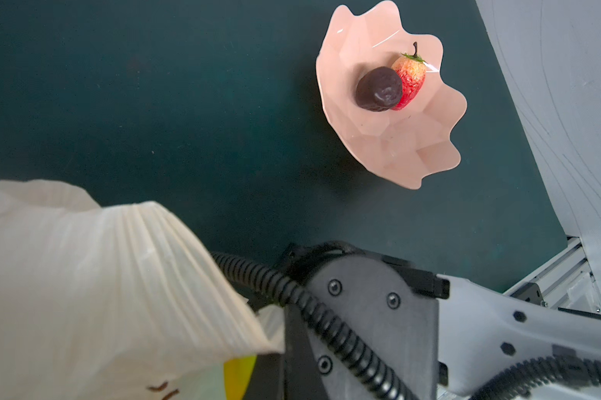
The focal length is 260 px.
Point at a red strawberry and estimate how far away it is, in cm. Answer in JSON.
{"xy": [408, 66], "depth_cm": 35.6}
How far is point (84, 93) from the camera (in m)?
0.261
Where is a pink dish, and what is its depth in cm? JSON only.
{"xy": [398, 143], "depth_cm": 37.9}
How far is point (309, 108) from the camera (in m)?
0.356
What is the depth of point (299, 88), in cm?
35.6
